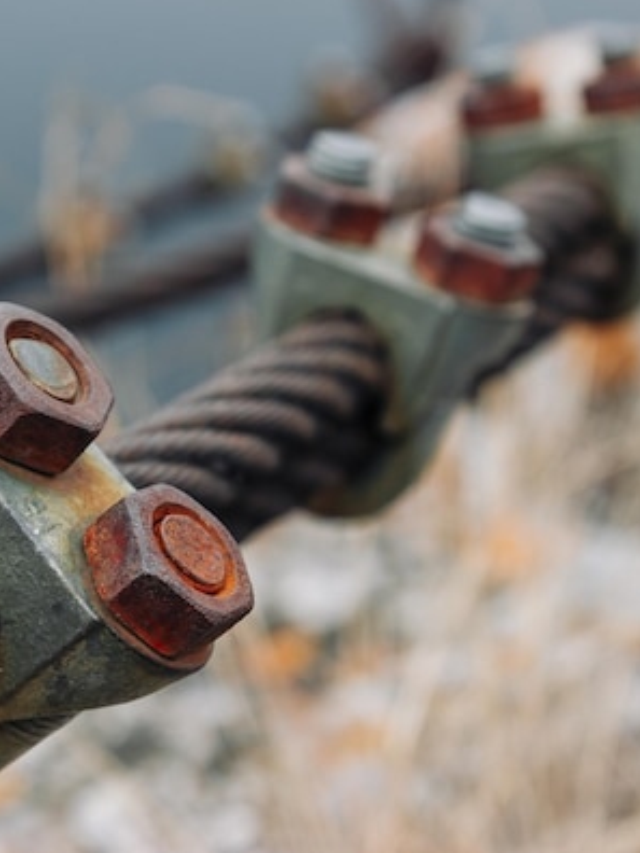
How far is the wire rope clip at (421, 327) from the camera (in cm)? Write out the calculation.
Endpoints: (363, 135), (363, 516)
Real span ≈ 6.3 cm
Apparent span = 516 - 135 = 381 px
Focal length ≈ 3180 px
Distance = focal length · real span / apparent span = 3180 · 6.3 / 381 = 52.6 cm
